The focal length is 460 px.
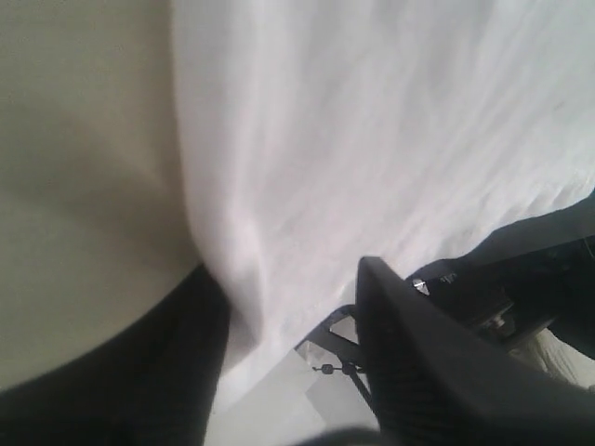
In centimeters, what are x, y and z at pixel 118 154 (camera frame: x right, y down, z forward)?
(-3.1, -0.8, 8.1)

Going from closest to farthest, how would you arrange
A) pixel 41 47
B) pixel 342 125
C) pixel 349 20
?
pixel 41 47 → pixel 349 20 → pixel 342 125

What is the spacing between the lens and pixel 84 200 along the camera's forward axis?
8.4 centimetres

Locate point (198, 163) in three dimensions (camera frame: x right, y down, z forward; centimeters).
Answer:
(-1.9, -0.8, 9.1)

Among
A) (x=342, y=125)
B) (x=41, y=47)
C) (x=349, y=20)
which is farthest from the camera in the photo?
(x=342, y=125)

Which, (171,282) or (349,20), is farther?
(171,282)

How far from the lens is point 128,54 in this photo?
0.224ft

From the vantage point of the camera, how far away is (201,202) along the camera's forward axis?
9.9cm

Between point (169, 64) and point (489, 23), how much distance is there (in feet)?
0.260

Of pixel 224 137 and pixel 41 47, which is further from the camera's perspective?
pixel 224 137

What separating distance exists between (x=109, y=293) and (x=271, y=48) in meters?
0.070

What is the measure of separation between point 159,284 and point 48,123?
60mm

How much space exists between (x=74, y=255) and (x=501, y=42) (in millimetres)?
115

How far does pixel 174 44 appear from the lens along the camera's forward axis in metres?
0.071

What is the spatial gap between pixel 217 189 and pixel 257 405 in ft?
1.092

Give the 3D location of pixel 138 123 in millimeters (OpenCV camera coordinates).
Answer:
(-27, -13, 78)

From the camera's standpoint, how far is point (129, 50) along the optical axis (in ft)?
0.223

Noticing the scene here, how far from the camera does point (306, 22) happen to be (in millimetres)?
79

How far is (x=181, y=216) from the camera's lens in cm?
10.3

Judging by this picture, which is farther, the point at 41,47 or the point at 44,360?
the point at 44,360

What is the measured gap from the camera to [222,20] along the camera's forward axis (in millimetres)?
70

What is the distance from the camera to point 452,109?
0.438 feet
